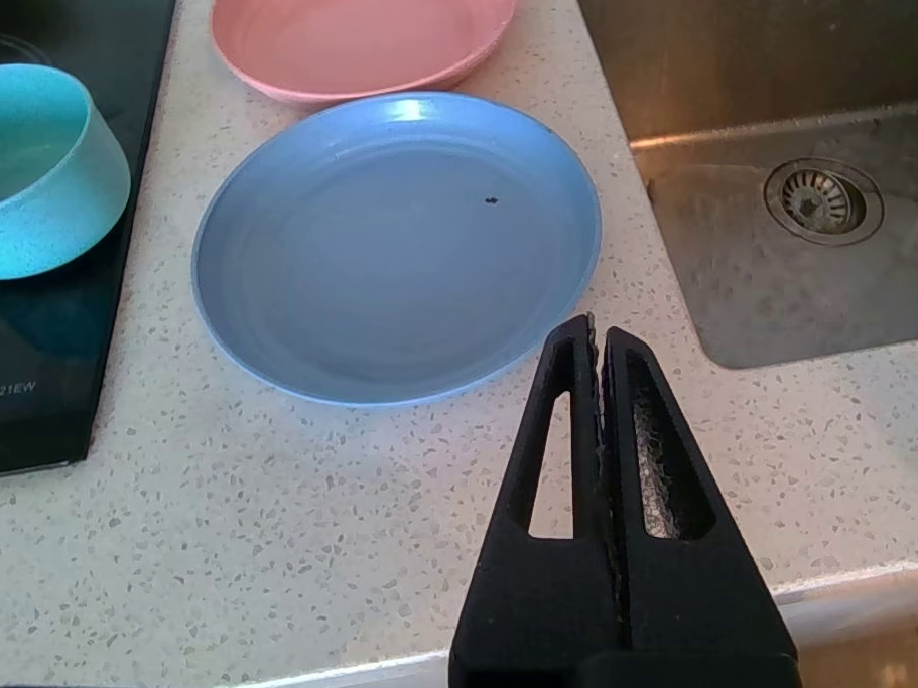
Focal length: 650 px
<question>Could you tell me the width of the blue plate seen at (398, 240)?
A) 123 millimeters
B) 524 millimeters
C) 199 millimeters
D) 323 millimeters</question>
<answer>C</answer>
